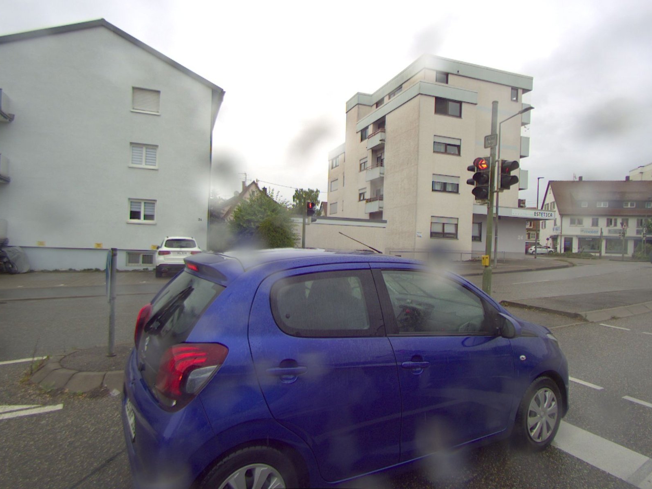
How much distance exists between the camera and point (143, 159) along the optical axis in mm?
19791

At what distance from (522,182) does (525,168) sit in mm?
1309

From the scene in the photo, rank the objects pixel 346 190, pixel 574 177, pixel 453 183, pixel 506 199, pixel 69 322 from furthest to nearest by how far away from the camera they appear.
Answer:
pixel 574 177
pixel 346 190
pixel 506 199
pixel 453 183
pixel 69 322

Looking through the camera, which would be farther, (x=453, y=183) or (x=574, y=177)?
(x=574, y=177)

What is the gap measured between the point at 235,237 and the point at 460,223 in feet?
63.0

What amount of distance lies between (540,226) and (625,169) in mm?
21282

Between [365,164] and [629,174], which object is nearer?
[365,164]

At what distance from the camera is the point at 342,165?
47.6 m

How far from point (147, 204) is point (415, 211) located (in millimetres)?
18195

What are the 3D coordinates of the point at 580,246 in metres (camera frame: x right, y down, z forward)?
(39.55, 0.32, 63.32)

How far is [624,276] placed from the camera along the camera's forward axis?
1349 centimetres

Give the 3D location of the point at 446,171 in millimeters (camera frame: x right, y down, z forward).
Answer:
(8997, -5245, 30348)

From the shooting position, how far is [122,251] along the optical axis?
19.3 meters

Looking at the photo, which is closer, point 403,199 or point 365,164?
point 403,199

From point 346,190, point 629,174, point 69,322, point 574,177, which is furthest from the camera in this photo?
point 629,174

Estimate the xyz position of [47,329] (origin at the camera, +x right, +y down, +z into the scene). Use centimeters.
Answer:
(-1275, 375, 1808)

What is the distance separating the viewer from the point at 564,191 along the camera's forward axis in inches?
2804

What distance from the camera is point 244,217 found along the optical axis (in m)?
17.9

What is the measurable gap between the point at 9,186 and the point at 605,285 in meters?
24.2

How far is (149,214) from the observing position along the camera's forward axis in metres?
22.0

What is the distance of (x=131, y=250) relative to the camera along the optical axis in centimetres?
1958

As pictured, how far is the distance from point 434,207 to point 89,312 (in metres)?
23.1

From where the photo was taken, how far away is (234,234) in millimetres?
18730
